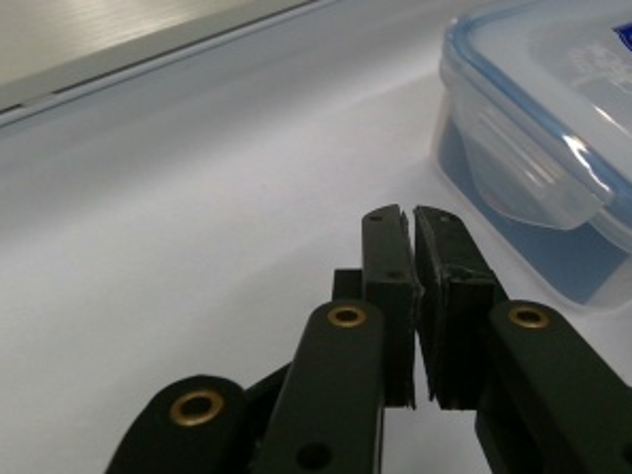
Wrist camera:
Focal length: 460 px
Measured from the camera, the spot at (624,132) is four inches away.
The range from the camera to the spot at (120,198) is six inches.
From the lens, the spot at (103,160) is about seven inches away.
Measured in 3D, the distance from the spot at (260,332) to the spot at (96,443) is two inches.
The range from the camera to the spot at (96,443) is five inches.
In the real scene, the spot at (103,160) and the spot at (620,315) are separated by seven inches, point to point.
The spot at (624,132) and the spot at (120,198) sit about six inches from each other.
The distance from the camera to the spot at (260,332) is five inches.
